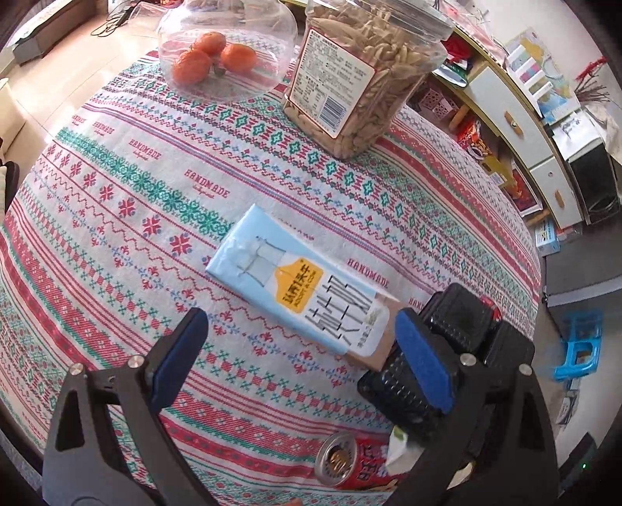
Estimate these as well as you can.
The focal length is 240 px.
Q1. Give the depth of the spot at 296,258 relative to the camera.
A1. 5.0 inches.

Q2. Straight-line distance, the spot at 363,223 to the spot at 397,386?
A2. 4.9 inches.

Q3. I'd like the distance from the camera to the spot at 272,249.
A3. 5.0 inches.

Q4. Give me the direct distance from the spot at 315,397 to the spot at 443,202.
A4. 9.0 inches.

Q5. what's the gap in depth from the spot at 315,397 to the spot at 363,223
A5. 1.6 inches.

